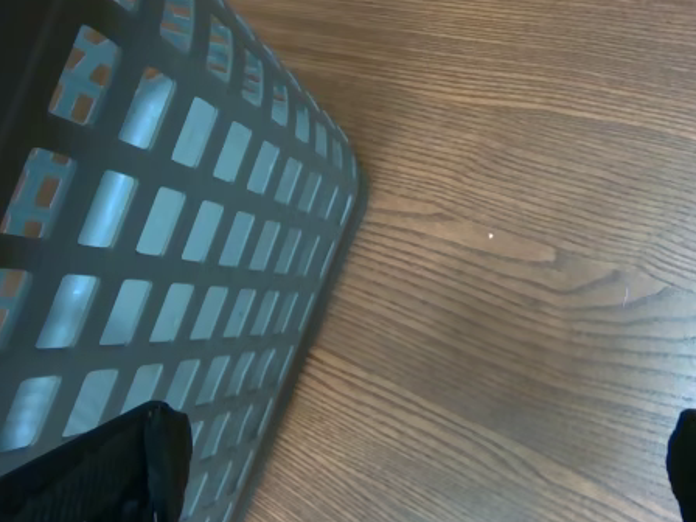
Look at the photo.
Looking down the gripper's axis, the fingertips are behind the grey plastic lattice basket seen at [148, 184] by one hundred millimetres.
I need to move sideways to line up with the grey plastic lattice basket, and the move is ninety-seven millimetres to the left.
